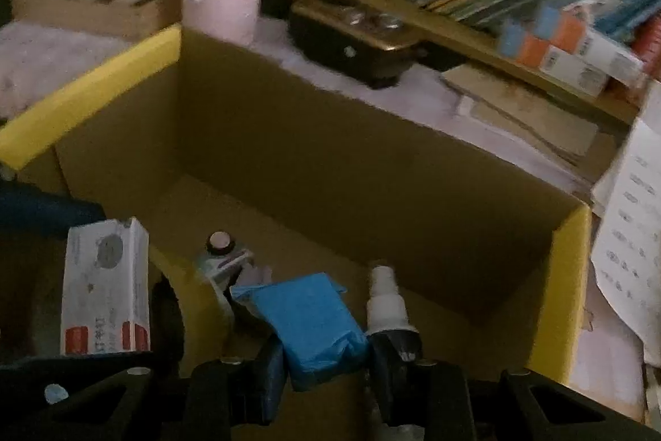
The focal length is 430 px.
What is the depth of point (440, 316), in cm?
25.0
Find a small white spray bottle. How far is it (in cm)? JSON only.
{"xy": [386, 303], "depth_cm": 22.6}
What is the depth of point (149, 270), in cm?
15.6
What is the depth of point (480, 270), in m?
0.217
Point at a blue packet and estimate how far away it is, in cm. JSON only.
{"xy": [315, 322], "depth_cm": 13.7}
